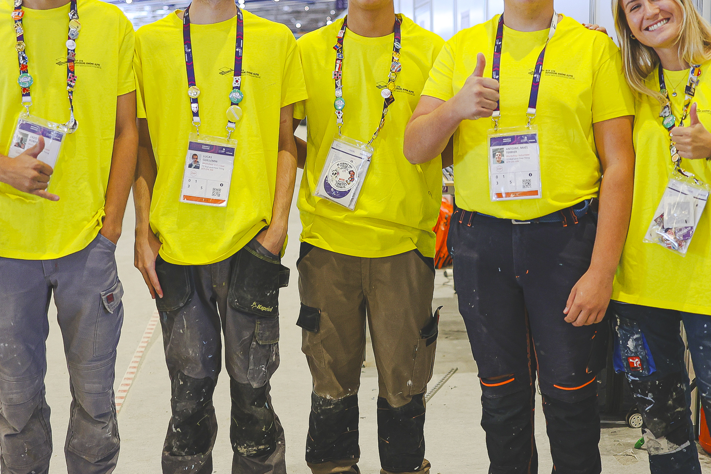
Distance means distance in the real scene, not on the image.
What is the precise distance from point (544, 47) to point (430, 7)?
22.0ft

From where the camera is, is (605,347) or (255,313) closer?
(255,313)

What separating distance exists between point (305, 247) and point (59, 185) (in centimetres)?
71

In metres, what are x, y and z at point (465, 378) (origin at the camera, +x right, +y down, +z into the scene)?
(0.55, 0.71, 4.06)

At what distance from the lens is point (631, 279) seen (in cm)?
207

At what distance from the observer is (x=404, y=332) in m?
2.43

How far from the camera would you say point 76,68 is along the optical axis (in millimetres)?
2167

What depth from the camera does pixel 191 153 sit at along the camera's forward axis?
2219mm

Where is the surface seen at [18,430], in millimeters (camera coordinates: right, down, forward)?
(-937, 537, 2307)

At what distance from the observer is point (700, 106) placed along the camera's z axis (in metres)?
1.98

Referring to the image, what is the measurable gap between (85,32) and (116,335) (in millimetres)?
840

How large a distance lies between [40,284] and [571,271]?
4.65 ft

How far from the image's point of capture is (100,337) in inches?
90.4

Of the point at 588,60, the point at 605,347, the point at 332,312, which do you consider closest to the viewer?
the point at 588,60

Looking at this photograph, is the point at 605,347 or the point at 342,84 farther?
the point at 605,347

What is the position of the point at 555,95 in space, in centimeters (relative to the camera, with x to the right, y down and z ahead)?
(51, -36, 205)

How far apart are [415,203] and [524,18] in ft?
1.96

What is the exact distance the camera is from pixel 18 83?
6.95ft

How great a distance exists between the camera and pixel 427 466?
2622mm

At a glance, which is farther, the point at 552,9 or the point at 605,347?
the point at 605,347

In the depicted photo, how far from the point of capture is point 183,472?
2402 mm

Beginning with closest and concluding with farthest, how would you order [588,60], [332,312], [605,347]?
[588,60] < [332,312] < [605,347]

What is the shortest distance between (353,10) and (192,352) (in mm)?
1087
